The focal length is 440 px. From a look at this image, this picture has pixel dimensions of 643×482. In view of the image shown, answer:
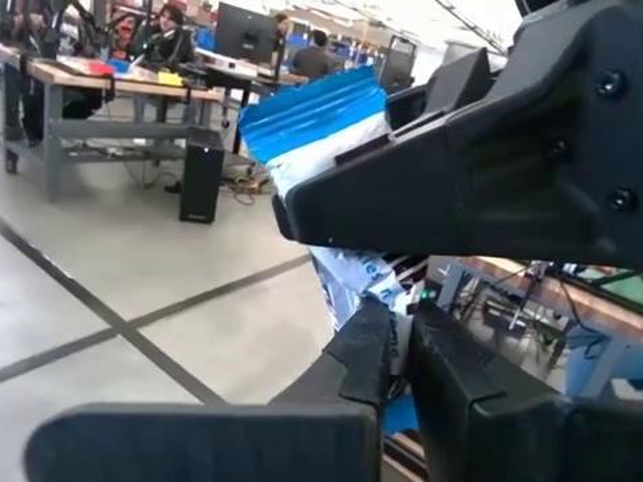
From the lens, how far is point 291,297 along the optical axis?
264.5 cm

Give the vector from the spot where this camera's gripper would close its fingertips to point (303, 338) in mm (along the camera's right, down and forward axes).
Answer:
(-111, 495, 2200)

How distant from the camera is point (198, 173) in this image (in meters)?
3.212

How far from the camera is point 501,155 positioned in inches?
3.80

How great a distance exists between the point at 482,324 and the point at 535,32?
2.677m

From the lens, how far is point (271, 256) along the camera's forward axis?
3104 millimetres

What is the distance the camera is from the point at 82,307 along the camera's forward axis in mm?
2151

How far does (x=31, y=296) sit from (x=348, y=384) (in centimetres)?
250.1

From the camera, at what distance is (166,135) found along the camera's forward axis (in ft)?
11.409

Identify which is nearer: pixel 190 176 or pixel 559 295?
pixel 559 295

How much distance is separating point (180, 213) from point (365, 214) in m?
3.402

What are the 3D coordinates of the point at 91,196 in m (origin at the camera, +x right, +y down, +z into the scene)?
(-1.667, -0.326, 3.304)

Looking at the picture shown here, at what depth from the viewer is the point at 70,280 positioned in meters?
2.320

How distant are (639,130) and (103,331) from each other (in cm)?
224.2

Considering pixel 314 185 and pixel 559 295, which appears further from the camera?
pixel 559 295

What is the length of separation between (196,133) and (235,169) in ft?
3.093

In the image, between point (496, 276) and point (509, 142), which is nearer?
point (509, 142)

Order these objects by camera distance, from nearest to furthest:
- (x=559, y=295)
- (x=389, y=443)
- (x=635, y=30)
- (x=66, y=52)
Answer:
1. (x=635, y=30)
2. (x=389, y=443)
3. (x=559, y=295)
4. (x=66, y=52)

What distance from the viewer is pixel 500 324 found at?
250.1 centimetres

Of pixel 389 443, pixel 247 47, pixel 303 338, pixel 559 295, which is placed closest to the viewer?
pixel 389 443

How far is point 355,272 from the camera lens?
98 mm

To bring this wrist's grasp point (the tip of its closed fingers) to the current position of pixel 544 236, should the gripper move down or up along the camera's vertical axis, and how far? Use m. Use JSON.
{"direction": "up", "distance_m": 0.021}

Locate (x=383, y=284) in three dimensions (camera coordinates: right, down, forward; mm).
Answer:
(14, 10, 96)

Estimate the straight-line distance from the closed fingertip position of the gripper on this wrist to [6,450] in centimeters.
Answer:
177.9

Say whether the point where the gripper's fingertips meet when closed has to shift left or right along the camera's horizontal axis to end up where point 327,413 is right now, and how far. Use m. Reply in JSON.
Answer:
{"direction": "left", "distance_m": 0.019}

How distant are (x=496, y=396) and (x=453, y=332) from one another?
0.023 meters

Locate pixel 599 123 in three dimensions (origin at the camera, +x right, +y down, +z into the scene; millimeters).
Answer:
(60, -25, 88)
